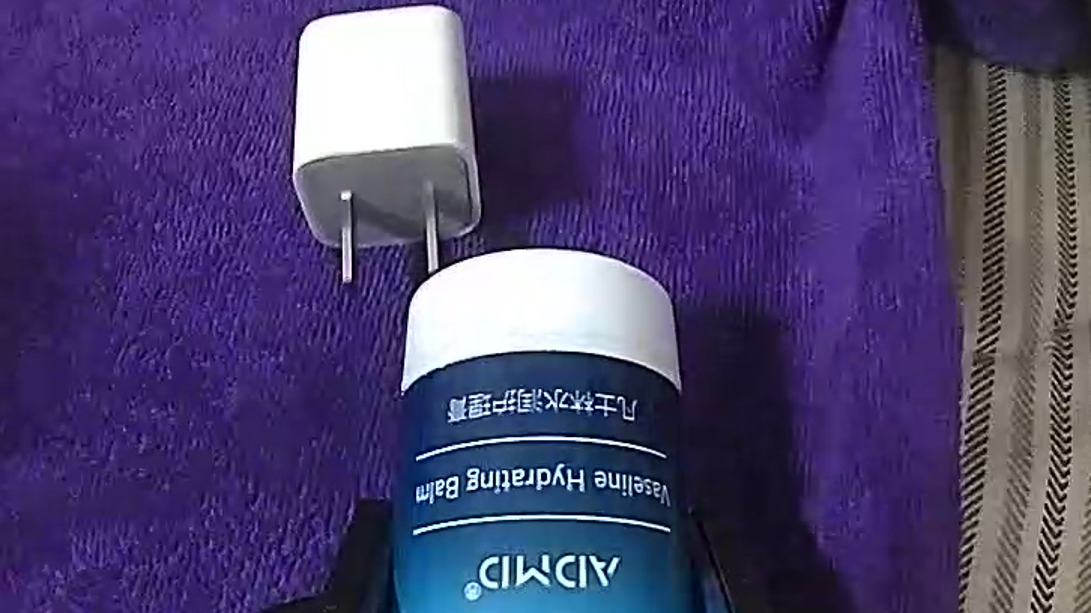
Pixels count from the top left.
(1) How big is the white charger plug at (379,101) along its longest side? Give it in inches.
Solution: 1.5 in
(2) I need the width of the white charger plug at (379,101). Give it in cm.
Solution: 2.6 cm
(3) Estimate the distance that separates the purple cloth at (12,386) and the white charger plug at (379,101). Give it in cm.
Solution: 8.0 cm
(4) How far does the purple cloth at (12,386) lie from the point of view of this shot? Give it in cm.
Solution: 13.8 cm
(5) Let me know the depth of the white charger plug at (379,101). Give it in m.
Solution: 0.132 m
